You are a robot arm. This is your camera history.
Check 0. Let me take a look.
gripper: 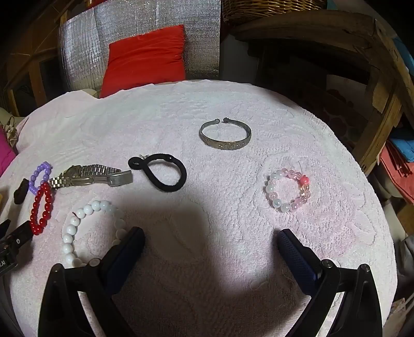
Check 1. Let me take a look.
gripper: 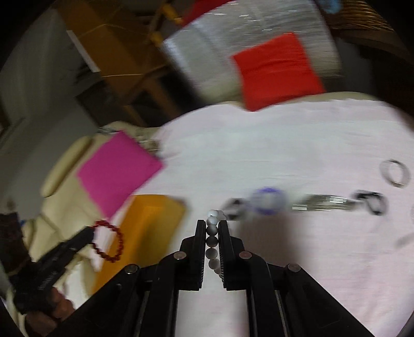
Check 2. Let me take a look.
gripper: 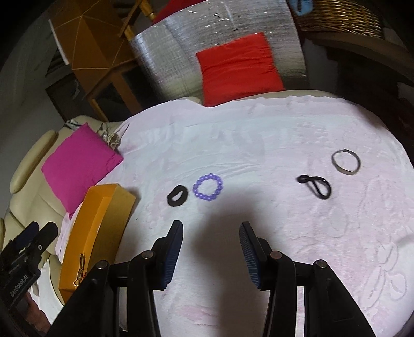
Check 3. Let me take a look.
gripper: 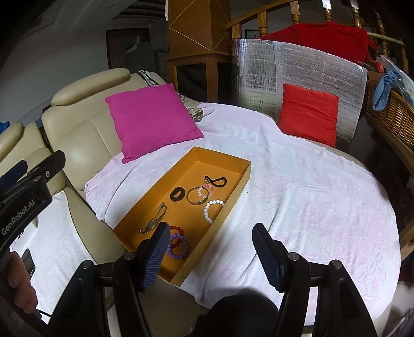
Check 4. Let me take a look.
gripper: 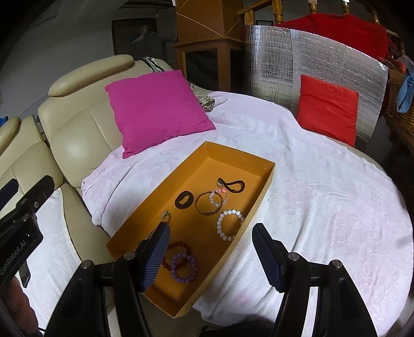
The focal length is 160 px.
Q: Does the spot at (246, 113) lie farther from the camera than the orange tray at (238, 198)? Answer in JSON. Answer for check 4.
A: {"result": true}
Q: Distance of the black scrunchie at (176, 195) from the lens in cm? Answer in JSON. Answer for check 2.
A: {"result_cm": 32.0}
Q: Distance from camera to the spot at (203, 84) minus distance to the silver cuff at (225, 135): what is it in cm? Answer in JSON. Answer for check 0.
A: {"result_cm": 17.5}
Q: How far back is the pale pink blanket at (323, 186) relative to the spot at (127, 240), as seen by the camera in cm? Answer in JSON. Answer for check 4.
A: {"result_cm": 6.7}
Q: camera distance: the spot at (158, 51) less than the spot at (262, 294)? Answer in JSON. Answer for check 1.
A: {"result": false}
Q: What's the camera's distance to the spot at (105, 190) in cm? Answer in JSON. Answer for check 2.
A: {"result_cm": 37.6}
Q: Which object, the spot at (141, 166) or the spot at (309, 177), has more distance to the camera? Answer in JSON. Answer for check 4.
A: {"result": "spot at (141, 166)"}
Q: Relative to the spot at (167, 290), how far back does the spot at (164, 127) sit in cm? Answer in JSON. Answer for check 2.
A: {"result_cm": 39.8}
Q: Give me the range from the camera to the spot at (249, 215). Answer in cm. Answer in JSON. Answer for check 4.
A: {"result_cm": 27.9}
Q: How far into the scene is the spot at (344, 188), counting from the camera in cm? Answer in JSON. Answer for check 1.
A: {"result_cm": 20.1}
